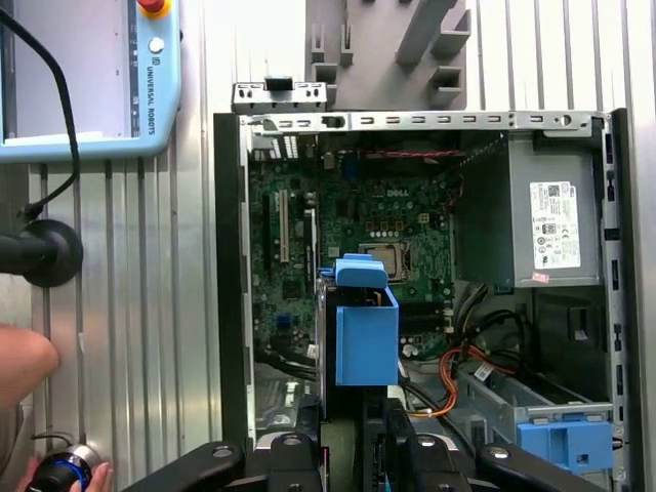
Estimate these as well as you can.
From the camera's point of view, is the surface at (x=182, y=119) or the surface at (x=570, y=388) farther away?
The surface at (x=182, y=119).

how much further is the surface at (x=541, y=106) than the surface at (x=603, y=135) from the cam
17.5 cm.

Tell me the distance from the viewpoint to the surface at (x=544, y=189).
36.1 cm.

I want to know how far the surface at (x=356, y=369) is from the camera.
12.6 cm.

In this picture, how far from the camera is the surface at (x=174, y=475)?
9.3 cm.

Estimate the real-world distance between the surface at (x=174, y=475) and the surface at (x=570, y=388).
45.2 cm.

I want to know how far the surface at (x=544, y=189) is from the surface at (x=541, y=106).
23.2 cm.

